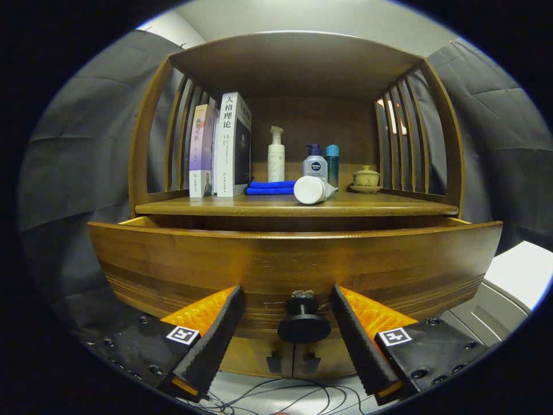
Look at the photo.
the grey pump bottle at column 315, row 163 depth (m): 0.44
proximity winner the folded blue cloth at column 271, row 185 vs the dark round knob at column 303, row 323: dark round knob
more remote of the white pump bottle at column 276, row 155 and the surface at column 336, row 137: surface at column 336, row 137
the saucer at column 365, row 189 camera range (m): 0.45
more remote of the surface at column 383, row 158 and the white tube at column 313, row 189: surface at column 383, row 158
